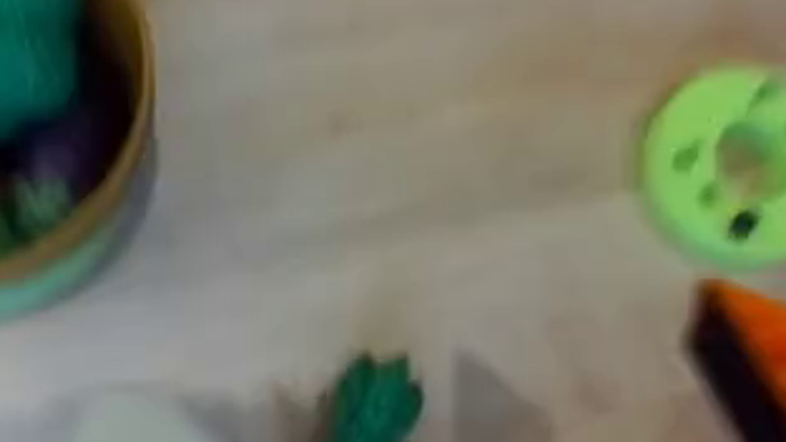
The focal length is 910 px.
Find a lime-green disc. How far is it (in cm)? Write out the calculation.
Location: (744, 172)
Opposite edges: (743, 66), (743, 267)
Apparent span = 267 - 66 = 201 px
True span ≈ 9.2 cm
Depth = focal length × true span / apparent span = 910 × 9.2 / 201 = 41.7 cm
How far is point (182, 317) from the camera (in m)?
0.378
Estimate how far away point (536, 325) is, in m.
0.397
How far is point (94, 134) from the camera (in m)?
0.320
